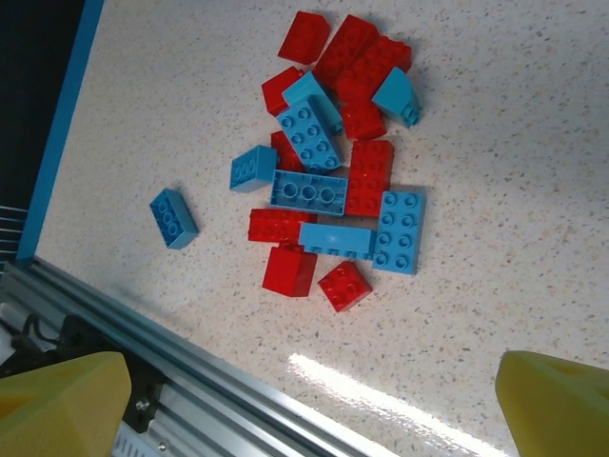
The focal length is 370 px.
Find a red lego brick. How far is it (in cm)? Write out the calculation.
Position in the image: (345, 286)
Opposite edges: (328, 298), (361, 274)
Apparent size = √((361 - 328)² + (298 - 274)²) = 41 px
Real size ≈ 3.4 cm
Distance from the camera = focal length · real size / apparent size = 370 · 3.4 / 41 = 30.7 cm
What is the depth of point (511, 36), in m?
0.29
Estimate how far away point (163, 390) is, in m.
0.42
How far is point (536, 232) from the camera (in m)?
0.26
